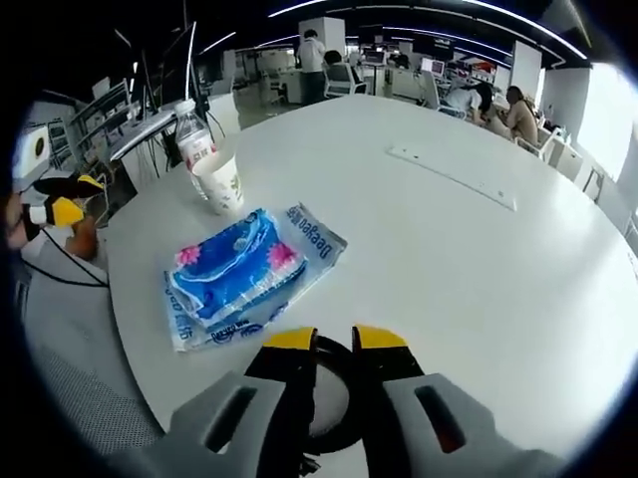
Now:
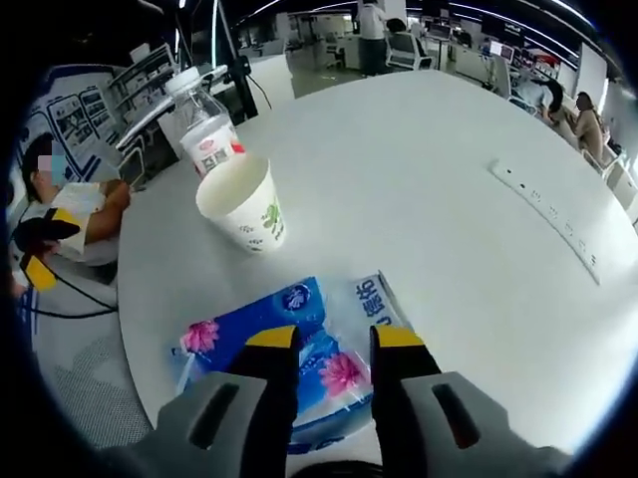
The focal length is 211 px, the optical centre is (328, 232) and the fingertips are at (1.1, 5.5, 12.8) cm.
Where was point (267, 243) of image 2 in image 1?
[232, 201]
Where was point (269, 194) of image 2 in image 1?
[235, 170]
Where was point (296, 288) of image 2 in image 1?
[251, 213]
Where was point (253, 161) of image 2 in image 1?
[225, 151]
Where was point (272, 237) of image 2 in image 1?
[235, 198]
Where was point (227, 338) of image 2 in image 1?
[207, 255]
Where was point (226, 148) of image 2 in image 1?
[208, 149]
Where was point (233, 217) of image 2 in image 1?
[216, 175]
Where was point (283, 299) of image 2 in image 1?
[244, 220]
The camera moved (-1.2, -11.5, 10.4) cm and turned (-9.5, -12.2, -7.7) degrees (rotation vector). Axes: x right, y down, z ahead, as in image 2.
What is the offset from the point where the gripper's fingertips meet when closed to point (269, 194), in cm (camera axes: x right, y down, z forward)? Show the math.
Same point in image 1: (235, 170)
Lens distortion: too large to triangulate
Depth ≈ 15.4 cm
Right of the camera ≈ -4.5 cm
Down from the camera ≈ -2.9 cm
Offset = (right, down, depth) − fingertips = (-4.5, -2.9, 15.4) − (1.1, 5.5, 12.8) = (-5.6, -8.4, 2.6) cm
Is that point where the fingertips would close? no
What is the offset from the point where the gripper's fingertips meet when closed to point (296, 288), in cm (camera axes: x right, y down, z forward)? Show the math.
Same point in image 1: (251, 213)
Lens distortion: small
With the camera's turn undone = (251, 213) rotated by (9.5, 12.2, 7.7) degrees = (303, 172)
Shift in y = 172 − 288 = -116 px
Pixels from centre = 172 − 232 = -60 px
Depth = (focal length × move down − pixels from centre × move ahead) / shift = (211 × (-11.5) − (-60) × 10.4) / (-116) = (-2426.5 − (-624)) / (-116) = -1802.5 / (-116) = 15.5 cm
Right of the camera ≈ -2.4 cm
Down from the camera ≈ 4.3 cm
Offset = (right, down, depth) − fingertips = (-2.4, 4.3, 15.5) − (1.1, 5.5, 12.8) = (-3.5, -1.2, 2.7) cm
Is that point where the fingertips would close? no
